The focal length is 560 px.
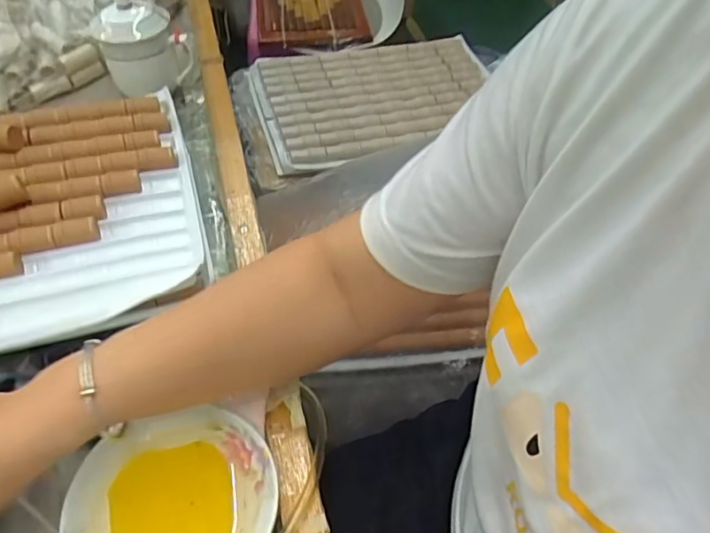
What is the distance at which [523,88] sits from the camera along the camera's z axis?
0.25 m

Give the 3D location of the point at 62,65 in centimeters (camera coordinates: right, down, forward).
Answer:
(-36.0, -24.8, 68.5)

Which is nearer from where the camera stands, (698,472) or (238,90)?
(698,472)

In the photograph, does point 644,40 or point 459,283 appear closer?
point 644,40

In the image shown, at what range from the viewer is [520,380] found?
0.27 m

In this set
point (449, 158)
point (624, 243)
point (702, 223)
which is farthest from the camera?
point (449, 158)

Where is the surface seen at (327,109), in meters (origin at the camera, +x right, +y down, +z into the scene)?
(-0.049, -0.276, 0.977)

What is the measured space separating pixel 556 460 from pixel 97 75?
0.71 metres

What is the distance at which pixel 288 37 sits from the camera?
3.932 ft

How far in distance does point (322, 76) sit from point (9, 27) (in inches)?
20.81

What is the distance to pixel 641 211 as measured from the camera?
0.21 meters

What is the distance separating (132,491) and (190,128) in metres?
0.44

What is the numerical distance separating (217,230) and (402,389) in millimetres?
348

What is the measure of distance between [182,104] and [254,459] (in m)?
0.48

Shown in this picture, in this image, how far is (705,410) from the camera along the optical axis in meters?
0.20

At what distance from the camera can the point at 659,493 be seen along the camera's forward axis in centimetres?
21.1

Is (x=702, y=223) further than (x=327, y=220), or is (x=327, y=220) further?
(x=327, y=220)

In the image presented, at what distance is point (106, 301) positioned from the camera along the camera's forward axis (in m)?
0.43

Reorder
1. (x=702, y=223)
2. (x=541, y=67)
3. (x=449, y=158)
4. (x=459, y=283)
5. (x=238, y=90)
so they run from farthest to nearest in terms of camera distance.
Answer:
(x=238, y=90) → (x=459, y=283) → (x=449, y=158) → (x=541, y=67) → (x=702, y=223)

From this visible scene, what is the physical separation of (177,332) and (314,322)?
88 mm

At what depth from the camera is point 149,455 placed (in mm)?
383

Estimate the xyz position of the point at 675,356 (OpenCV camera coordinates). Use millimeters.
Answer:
(118, 33, 205)

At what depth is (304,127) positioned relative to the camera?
3.088 ft
